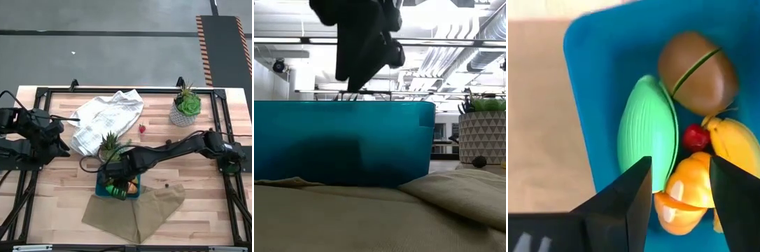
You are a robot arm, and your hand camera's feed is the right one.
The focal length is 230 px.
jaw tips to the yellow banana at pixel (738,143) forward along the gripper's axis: 5.8 centimetres
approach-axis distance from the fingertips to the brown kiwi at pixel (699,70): 5.8 centimetres
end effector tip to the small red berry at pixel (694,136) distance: 7.7 centimetres
